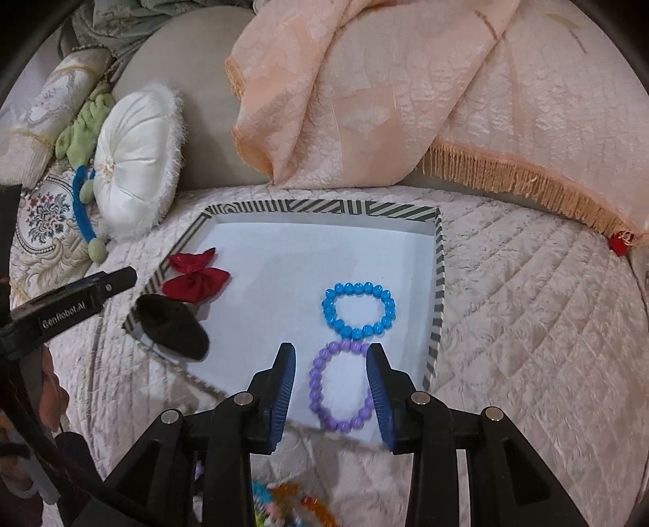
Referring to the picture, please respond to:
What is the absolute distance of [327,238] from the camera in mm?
288

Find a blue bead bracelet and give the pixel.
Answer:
(359, 310)

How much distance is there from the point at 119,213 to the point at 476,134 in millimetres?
662

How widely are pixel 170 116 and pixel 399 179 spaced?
45.9 centimetres

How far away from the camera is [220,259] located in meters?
0.31

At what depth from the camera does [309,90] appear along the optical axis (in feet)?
0.88

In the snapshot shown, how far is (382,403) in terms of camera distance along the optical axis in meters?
0.09

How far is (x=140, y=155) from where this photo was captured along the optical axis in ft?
1.11

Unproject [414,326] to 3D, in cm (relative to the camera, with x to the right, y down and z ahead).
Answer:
(7.4, 3.3, 20.2)

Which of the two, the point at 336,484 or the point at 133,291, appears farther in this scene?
the point at 133,291

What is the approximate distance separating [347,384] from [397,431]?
12.3 cm

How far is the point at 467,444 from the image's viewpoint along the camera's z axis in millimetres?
60

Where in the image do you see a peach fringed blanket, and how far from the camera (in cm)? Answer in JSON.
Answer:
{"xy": [406, 93], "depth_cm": 22.1}

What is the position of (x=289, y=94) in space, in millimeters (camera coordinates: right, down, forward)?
(-51, -269, 270)

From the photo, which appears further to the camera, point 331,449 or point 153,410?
point 153,410

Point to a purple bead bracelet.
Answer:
(341,387)

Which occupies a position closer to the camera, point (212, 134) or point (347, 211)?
point (347, 211)

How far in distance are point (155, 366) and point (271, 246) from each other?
20.6cm

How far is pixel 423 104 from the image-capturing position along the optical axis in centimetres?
21.7

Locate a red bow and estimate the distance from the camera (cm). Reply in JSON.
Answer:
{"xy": [195, 276], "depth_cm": 26.8}

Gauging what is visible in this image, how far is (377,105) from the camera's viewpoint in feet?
0.82

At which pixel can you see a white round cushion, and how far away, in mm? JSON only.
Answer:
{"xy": [136, 185], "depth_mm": 365}
